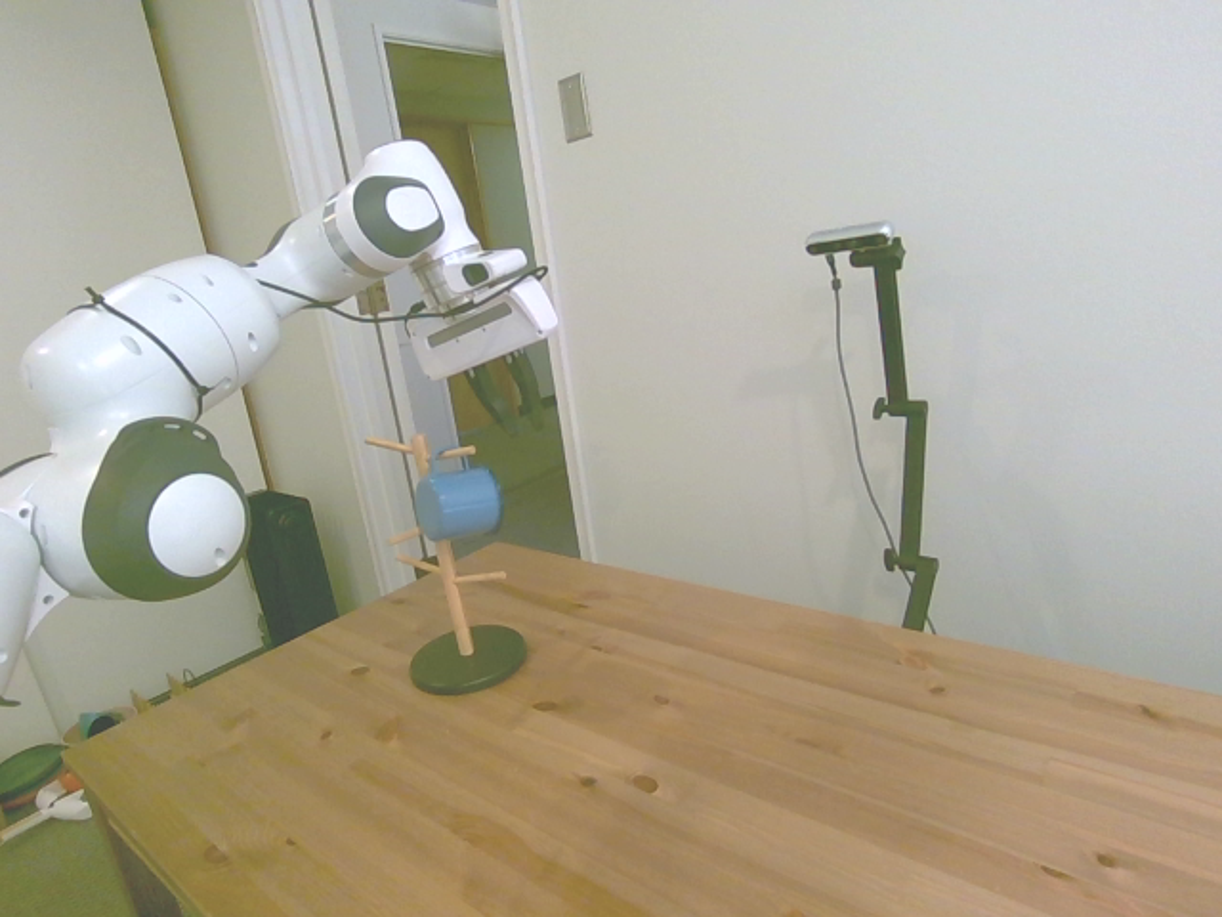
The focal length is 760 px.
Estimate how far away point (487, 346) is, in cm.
87.3
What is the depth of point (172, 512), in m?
0.478
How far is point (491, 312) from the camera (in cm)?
85.3
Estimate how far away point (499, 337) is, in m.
0.860
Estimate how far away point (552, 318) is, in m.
0.838
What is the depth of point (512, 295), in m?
0.822
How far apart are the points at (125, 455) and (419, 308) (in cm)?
47.8
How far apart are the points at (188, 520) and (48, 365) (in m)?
0.143
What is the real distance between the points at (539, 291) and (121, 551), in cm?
49.5
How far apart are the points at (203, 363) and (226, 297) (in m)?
0.057
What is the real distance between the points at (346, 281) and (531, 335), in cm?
20.1
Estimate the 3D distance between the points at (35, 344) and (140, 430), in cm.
9.5
